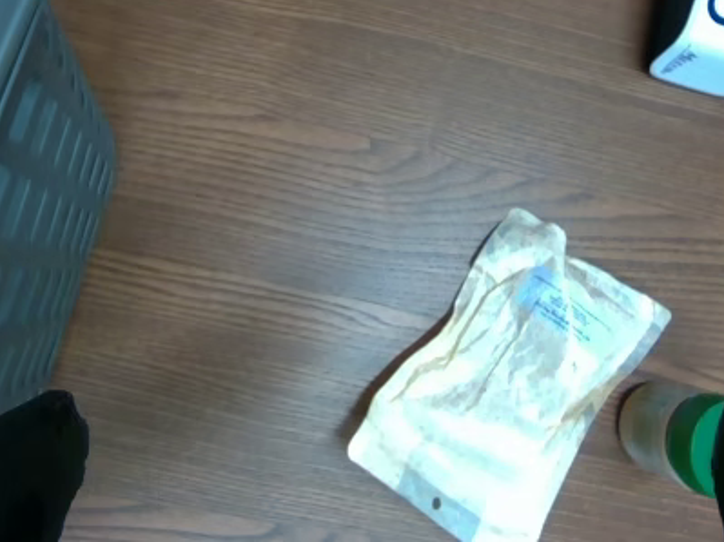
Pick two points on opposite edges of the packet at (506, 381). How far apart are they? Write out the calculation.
Real span ≈ 12.3 cm
Edges: (440, 333), (583, 436)
Apparent span = √((583 − 440)² + (436 − 333)²) = 176 px
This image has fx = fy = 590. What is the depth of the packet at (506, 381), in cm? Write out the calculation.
Depth = focal length × real span ÷ apparent span = 590 × 12.3 ÷ 176 = 41.2 cm
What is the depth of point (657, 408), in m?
0.409
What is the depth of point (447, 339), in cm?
42.7
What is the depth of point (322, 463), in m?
0.419
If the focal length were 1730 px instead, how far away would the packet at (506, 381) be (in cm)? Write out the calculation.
Depth = focal length × real span ÷ apparent span = 1730 × 12.3 ÷ 176 = 120.9 cm
